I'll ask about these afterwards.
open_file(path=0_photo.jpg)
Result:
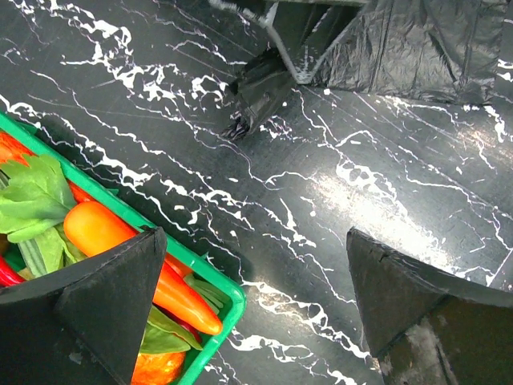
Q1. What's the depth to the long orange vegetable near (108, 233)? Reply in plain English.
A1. The camera is 28.1 centimetres from the long orange vegetable near (108, 233).

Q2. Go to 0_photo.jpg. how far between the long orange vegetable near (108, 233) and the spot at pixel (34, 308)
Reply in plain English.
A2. 23.1 centimetres

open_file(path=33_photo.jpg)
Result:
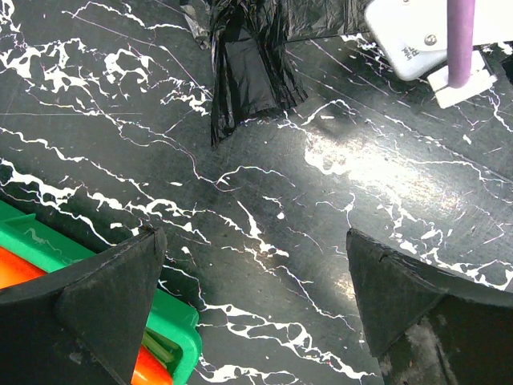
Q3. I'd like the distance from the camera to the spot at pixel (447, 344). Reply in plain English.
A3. Looks like 7.4 centimetres.

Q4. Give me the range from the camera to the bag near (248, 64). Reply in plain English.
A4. Close to 25.9 centimetres.

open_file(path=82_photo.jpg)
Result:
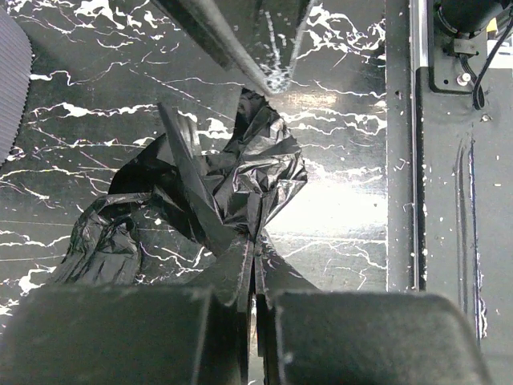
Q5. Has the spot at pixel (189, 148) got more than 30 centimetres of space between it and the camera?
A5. Nope

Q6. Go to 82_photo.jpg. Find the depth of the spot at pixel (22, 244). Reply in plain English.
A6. Looks like 32.6 centimetres.

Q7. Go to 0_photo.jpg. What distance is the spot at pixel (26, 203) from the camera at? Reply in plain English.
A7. Approximately 29.3 centimetres.

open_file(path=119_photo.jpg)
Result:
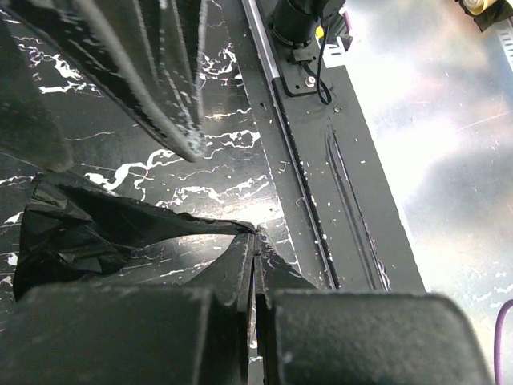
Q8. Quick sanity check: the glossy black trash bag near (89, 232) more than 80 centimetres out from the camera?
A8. Nope

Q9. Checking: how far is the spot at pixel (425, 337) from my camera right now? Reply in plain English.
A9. It's 3.6 centimetres away.

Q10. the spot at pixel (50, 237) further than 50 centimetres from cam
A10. Nope

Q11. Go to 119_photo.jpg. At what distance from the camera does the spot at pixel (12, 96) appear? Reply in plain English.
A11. It's 13.1 centimetres away.

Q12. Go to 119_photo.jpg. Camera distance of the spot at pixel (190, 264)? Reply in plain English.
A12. Roughly 35.0 centimetres.

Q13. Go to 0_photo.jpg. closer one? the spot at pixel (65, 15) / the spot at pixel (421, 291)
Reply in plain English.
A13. The spot at pixel (421, 291) is closer.

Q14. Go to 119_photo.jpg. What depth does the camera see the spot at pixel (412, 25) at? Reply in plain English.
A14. Depth: 52.1 centimetres.

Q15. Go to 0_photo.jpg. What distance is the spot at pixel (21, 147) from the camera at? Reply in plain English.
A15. 31.7 centimetres.

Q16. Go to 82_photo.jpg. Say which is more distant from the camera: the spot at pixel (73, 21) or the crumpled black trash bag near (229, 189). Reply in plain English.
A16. The spot at pixel (73, 21).

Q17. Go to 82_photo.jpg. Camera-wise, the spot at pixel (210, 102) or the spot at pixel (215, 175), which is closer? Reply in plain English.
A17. That's the spot at pixel (215, 175).

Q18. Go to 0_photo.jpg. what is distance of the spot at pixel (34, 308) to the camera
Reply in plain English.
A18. Approximately 6.7 centimetres.

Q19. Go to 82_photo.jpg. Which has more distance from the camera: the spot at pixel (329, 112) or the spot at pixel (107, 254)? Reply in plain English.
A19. The spot at pixel (329, 112) sits farther back.

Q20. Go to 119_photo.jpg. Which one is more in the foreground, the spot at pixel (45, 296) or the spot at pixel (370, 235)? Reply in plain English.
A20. Going with the spot at pixel (45, 296).

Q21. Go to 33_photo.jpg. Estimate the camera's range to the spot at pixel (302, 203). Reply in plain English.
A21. 26.8 centimetres, roughly.

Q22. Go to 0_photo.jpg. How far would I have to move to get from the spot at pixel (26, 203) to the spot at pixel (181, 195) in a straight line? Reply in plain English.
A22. Around 14.6 centimetres.

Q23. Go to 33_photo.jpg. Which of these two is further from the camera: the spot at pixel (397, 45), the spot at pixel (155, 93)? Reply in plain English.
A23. The spot at pixel (155, 93) lies farther out.

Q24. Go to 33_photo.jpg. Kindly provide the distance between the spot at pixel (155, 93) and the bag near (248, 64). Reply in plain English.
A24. Estimated: 8.4 centimetres.

